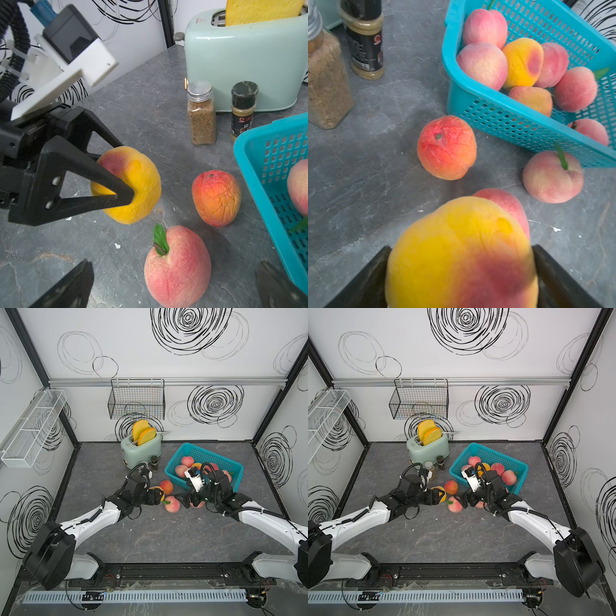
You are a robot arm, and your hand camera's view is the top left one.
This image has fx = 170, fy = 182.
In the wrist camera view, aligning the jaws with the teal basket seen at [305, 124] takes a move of 16.7 cm right and 2.0 cm up.
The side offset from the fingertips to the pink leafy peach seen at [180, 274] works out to 0.6 cm right.
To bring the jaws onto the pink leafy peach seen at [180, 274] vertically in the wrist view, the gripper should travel 9.8 cm down.
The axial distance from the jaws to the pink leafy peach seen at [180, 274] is 4.6 cm.
